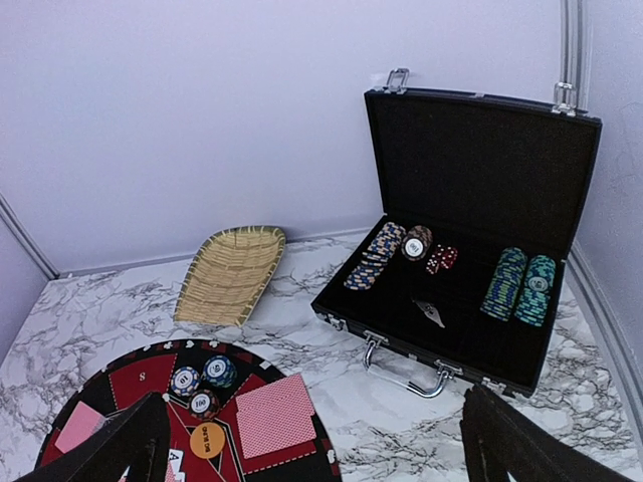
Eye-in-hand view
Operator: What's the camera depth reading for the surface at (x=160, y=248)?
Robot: 0.682 m.
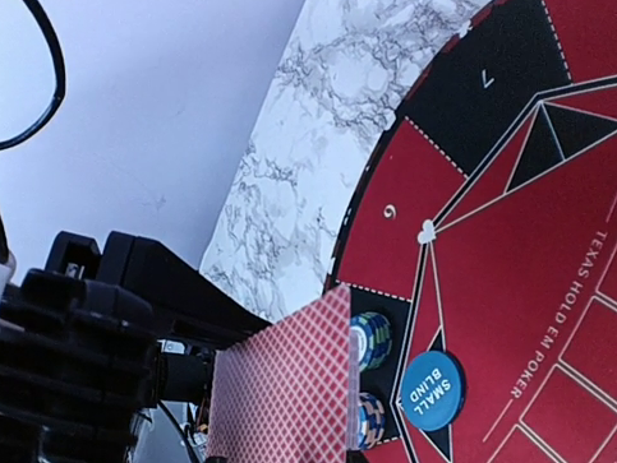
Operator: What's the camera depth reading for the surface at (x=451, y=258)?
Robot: 0.262 m.
